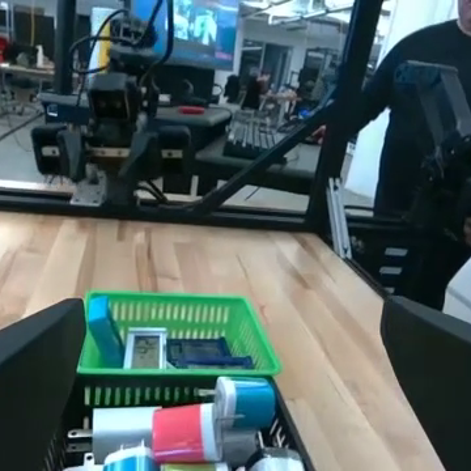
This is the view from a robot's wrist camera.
Projected onto the approach axis, the distance from the fingertips to the black basket at pixel (98, 391) comes to 139 millimeters.
For a straight-on approach to the black basket at pixel (98, 391), shift the end effector 78 millimeters left and 141 millimeters down.
